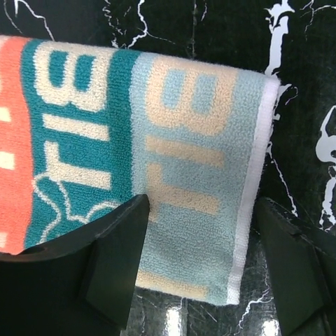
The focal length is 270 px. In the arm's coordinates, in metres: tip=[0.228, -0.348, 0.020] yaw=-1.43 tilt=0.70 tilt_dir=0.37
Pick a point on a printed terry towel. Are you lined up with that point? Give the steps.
Printed terry towel: at (155, 140)
Where the gripper would land, going straight down: (202, 205)
Error right in the picture ≈ -0.022 m
Error up in the picture ≈ 0.036 m
Picture right, in the arm's axes = (cos(yaw), sin(yaw)) = (cos(-1.43), sin(-1.43)) = (0.140, -0.990)
Picture up, in the arm's axes = (-sin(yaw), cos(yaw)) = (0.990, 0.140)
Move = error right · picture right + error up · picture up = -0.022 · (0.140, -0.990) + 0.036 · (0.990, 0.140) = (0.033, 0.027) m
Goal = tip + move = (0.228, -0.348) + (0.033, 0.027) = (0.261, -0.321) m
Length of the move = √(0.033² + 0.027²) = 0.043 m
Lined up (within 0.02 m)? 0.043 ≥ 0.02, so no
